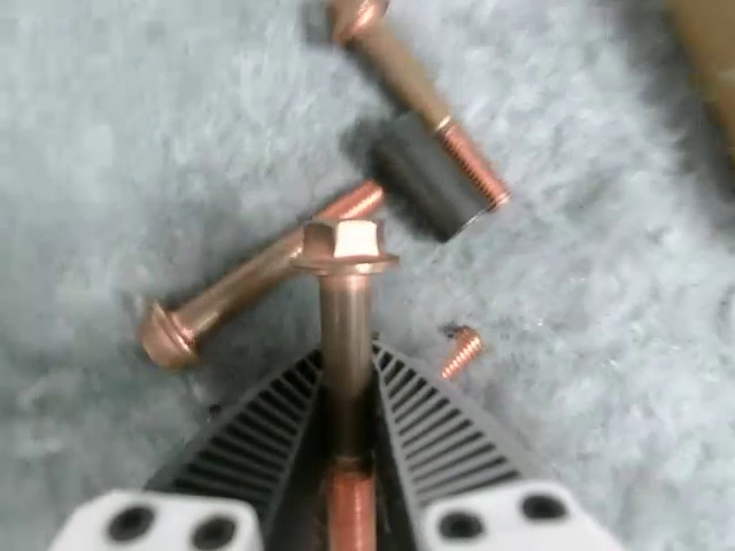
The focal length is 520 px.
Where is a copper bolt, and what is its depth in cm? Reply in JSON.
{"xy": [467, 339], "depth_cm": 14.8}
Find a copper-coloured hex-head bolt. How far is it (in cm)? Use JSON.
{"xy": [169, 333], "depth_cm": 13.1}
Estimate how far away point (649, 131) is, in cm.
16.5
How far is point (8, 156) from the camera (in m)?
0.141
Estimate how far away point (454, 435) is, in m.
0.094
